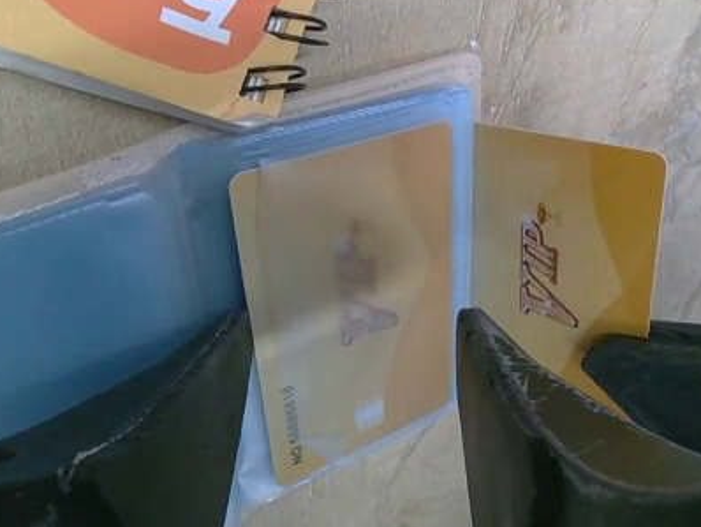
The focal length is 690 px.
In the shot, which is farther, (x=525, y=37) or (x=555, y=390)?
(x=525, y=37)

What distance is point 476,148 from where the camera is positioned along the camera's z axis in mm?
170

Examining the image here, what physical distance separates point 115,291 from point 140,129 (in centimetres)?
3.1

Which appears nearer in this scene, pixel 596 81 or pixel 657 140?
pixel 596 81

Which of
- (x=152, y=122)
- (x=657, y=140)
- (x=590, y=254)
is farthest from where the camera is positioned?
(x=657, y=140)

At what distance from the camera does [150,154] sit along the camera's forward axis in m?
0.133

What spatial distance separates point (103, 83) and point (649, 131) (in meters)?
0.177

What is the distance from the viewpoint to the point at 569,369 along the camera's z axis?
177 millimetres

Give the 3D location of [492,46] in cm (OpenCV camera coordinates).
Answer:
(3.6, -5.5, 16.9)

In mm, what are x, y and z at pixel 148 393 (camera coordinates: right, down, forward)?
(-28, 18, 98)

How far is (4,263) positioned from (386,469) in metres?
0.133

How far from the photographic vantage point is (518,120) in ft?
0.606

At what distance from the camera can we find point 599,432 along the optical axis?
0.084m

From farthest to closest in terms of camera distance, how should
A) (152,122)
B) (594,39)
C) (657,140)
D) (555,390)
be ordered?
(657,140)
(594,39)
(152,122)
(555,390)

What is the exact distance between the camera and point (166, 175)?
0.429 feet

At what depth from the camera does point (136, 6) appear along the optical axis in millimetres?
110

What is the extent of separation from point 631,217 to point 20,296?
0.399ft

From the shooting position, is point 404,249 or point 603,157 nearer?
point 603,157

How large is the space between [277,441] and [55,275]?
0.071m

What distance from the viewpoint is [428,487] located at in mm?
230

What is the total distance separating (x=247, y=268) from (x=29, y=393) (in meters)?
0.046

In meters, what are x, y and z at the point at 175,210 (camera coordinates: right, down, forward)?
(-0.033, -0.010, 0.133)

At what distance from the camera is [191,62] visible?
0.119 metres
